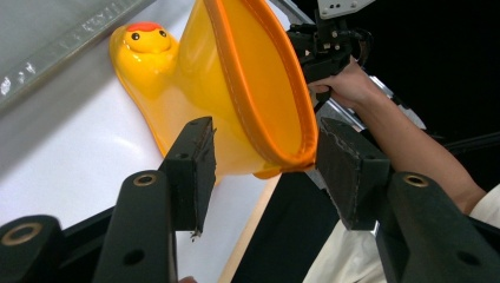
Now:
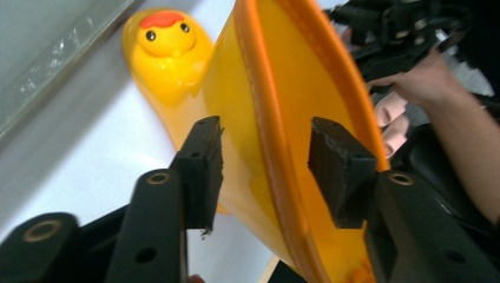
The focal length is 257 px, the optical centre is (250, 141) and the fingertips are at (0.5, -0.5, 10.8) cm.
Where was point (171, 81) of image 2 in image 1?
[151, 73]
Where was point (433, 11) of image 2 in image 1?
[341, 26]
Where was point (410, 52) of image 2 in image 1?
[334, 58]
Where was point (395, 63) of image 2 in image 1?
[325, 66]
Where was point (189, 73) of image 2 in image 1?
[166, 66]
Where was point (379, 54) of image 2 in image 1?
[312, 61]
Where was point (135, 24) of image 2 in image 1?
[122, 29]
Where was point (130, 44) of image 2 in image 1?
[116, 46]
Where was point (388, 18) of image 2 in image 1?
[317, 36]
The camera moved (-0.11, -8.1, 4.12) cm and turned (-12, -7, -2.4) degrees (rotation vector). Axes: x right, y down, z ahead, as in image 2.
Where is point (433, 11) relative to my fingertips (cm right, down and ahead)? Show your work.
Match in image 1: (341, 26)
Lens distortion: small
With the camera's turn undone = (341, 26) rotated by (12, 7, 2.4) degrees = (401, -51)
Shift in y = -51 - 11 = -62 px
Pixels from centre = -51 - 141 = -192 px
Depth = (focal length × move down - pixels from centre × move ahead) / shift = (257 × (-8.1) - (-192) × 4.12) / (-62) = (-2081.7 - (-791.04)) / (-62) = -1290.66 / (-62) = 20.8 cm
Right of the camera ≈ 15.0 cm
Down from the camera ≈ -10.7 cm
Offset = (right, down, depth) - fingertips = (15.0, -10.7, 20.8) - (0.5, -0.5, 10.8) = (14.5, -10.2, 10.0) cm
Would the fingertips close on that exact spot? no
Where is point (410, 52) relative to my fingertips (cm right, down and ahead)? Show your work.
Match in image 1: (334, 58)
Lens distortion: small
With the camera's turn undone = (334, 58) rotated by (12, 7, 2.4) degrees = (386, -8)
Shift in y = -8 - 52 = -60 px
Pixels from centre = -8 - 141 = -149 px
Depth = (focal length × move down - pixels from centre × move ahead) / shift = (257 × (-8.1) - (-149) × 4.12) / (-60) = (-2081.7 - (-613.88)) / (-60) = -1467.82 / (-60) = 24.5 cm
Right of the camera ≈ 15.5 cm
Down from the camera ≈ -8.6 cm
Offset = (right, down, depth) - fingertips = (15.5, -8.6, 24.5) - (0.5, -0.5, 10.8) = (15.0, -8.1, 13.7) cm
Would the fingertips close on that exact spot? no
